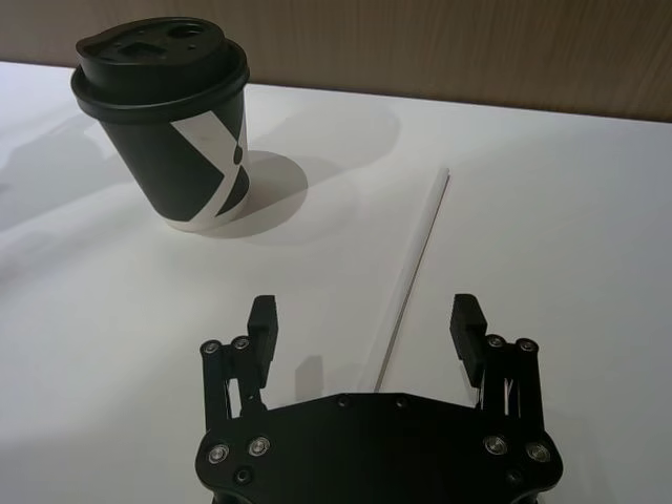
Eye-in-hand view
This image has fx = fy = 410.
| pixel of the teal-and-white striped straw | No teal-and-white striped straw in view. |
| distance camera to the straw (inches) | 10 |
